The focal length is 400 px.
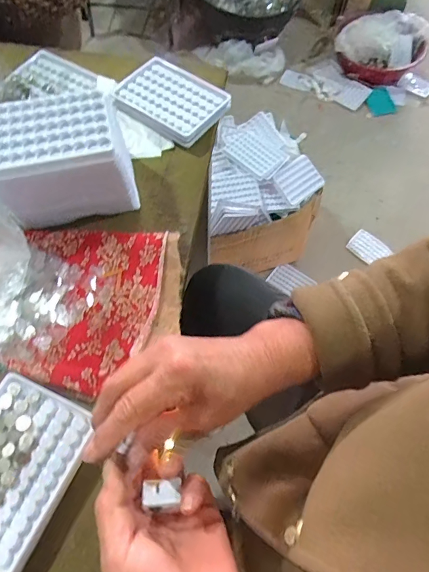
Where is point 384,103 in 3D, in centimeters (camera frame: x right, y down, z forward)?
(66.2, -70.8, 157.5)

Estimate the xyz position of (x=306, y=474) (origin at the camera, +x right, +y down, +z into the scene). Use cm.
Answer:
(8.4, 17.2, 36.9)

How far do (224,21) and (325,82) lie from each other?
453mm

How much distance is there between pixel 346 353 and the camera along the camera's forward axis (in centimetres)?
30.2

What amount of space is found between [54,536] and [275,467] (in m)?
0.198

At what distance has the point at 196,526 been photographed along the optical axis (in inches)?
10.99

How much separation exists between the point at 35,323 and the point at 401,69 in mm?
1717

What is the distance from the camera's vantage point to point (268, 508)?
1.193 feet

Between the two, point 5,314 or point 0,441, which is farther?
point 5,314

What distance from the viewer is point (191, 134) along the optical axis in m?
0.490

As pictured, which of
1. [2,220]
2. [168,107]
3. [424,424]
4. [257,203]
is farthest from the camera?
[257,203]

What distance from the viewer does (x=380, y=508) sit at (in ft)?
0.692

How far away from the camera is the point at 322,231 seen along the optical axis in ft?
4.203

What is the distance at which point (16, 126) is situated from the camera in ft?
1.254

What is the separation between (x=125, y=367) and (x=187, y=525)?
0.384 feet

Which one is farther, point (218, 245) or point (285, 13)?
point (285, 13)

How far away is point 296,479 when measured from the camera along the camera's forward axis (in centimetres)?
36.9

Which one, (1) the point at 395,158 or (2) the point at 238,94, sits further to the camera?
(2) the point at 238,94

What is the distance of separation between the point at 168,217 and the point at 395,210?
1.132 meters

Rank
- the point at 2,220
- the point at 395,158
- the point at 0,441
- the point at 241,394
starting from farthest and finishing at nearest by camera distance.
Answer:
1. the point at 395,158
2. the point at 2,220
3. the point at 0,441
4. the point at 241,394

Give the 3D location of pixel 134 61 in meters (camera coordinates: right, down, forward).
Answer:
(-0.341, -0.954, 1.719)

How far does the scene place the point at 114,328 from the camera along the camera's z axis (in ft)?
1.269

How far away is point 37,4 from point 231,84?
1.038 meters
